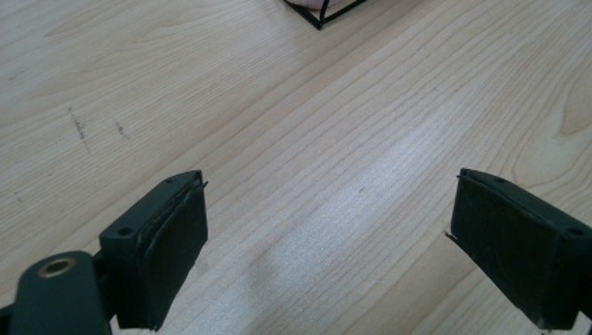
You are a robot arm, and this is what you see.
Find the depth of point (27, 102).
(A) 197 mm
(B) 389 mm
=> A
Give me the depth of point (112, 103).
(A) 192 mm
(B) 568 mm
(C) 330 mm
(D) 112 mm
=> A
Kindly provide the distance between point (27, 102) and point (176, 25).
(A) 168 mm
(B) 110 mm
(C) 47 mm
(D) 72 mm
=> B
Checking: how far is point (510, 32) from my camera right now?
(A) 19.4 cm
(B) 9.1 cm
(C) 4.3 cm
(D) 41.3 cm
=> A
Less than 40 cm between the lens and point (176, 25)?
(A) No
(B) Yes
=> B
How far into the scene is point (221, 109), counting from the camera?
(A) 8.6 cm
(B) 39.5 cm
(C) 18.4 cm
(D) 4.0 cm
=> C
